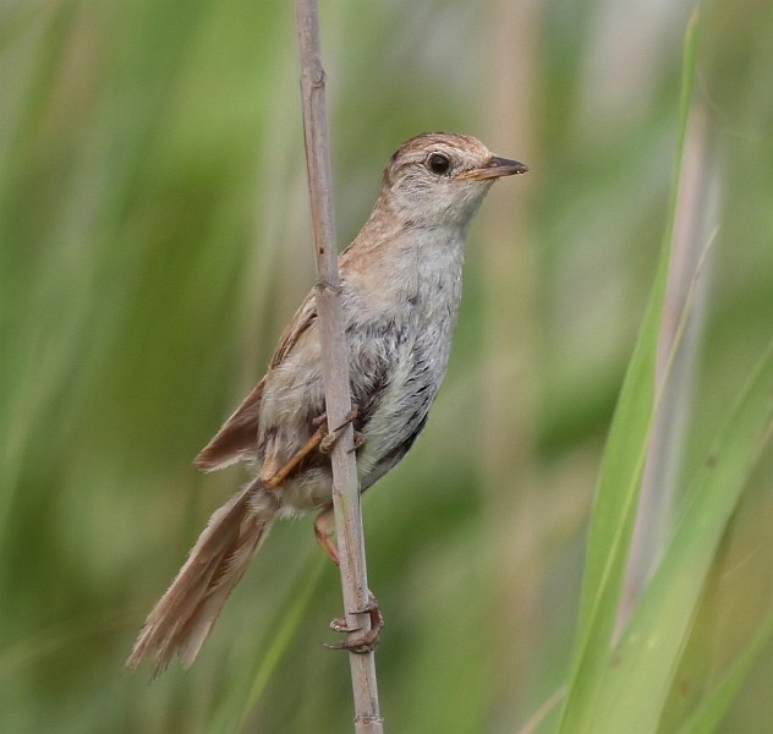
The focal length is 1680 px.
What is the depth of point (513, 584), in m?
0.356
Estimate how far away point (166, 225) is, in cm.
33.1
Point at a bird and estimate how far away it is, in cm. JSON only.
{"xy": [379, 374], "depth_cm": 33.1}
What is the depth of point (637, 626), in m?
0.290
